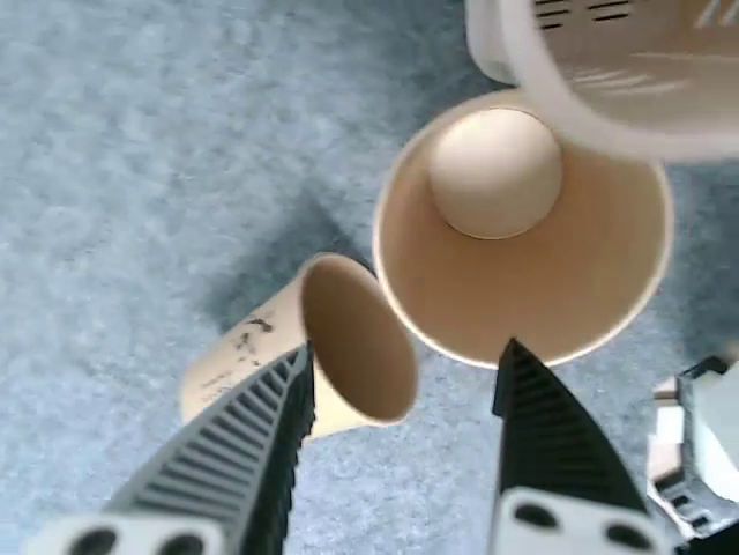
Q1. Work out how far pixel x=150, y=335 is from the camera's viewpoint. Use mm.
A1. Approximately 255 mm.

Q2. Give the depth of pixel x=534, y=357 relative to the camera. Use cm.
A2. 11.9 cm from the camera.

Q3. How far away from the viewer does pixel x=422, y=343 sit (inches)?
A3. Its depth is about 9.4 in.

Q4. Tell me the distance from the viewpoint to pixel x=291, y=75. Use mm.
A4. Looks like 204 mm.

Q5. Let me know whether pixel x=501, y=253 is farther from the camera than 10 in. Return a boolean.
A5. False

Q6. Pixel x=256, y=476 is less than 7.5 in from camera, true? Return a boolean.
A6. True

